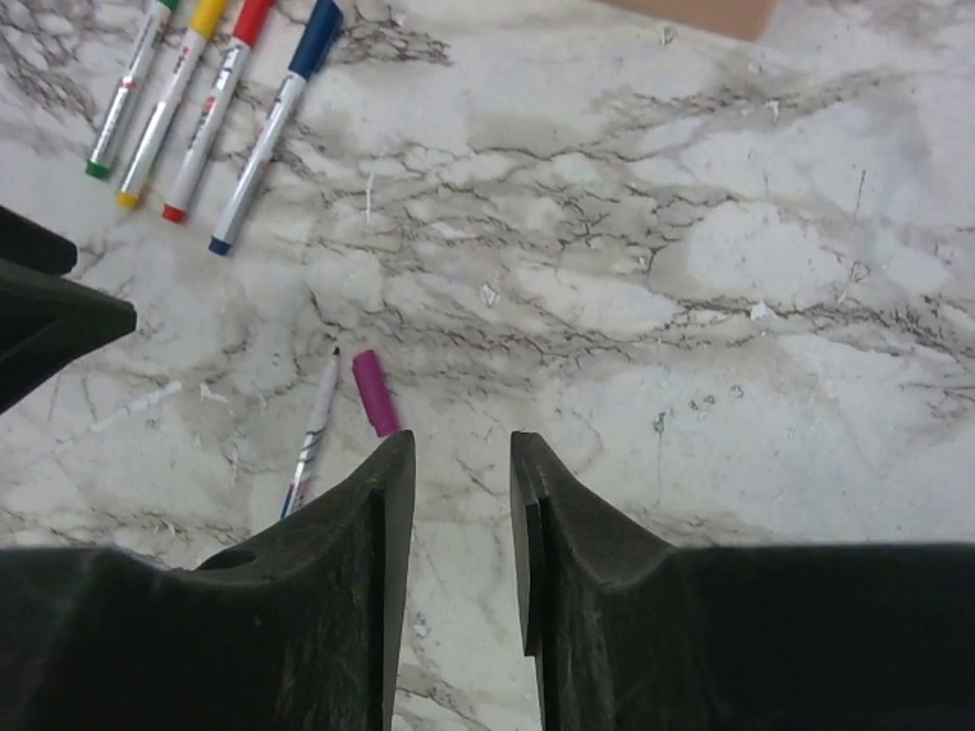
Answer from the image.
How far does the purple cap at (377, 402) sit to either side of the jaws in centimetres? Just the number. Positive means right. -5
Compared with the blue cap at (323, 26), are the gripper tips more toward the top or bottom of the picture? bottom
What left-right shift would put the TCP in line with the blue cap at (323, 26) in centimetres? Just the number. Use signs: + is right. -7
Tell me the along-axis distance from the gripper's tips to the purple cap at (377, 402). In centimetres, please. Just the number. 9
